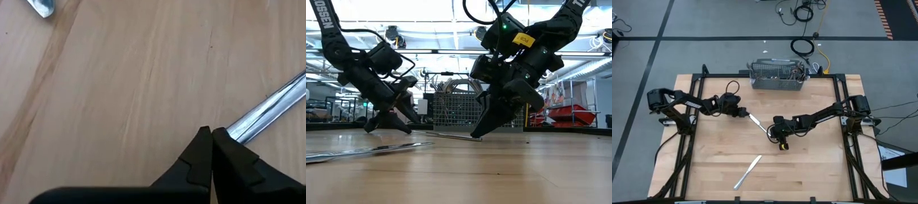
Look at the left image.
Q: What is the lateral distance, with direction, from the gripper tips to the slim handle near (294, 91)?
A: That's 0.04 m to the right.
